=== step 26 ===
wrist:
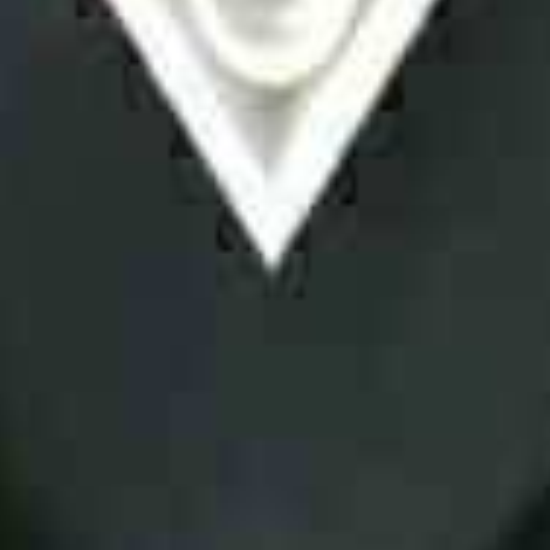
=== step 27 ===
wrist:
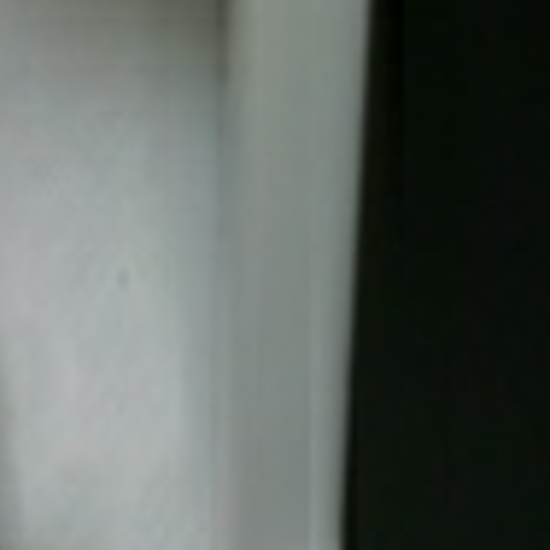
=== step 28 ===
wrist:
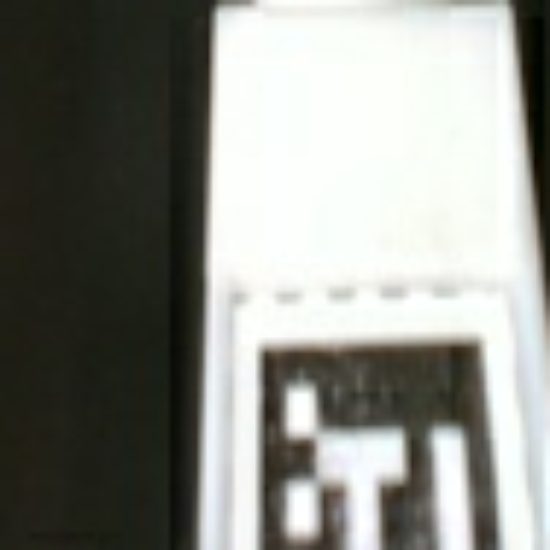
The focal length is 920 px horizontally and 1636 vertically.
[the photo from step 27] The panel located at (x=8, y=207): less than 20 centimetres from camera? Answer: yes
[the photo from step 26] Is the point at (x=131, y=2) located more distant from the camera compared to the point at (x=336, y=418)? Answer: no
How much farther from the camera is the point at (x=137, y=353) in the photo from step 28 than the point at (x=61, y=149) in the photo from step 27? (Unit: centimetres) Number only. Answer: 3
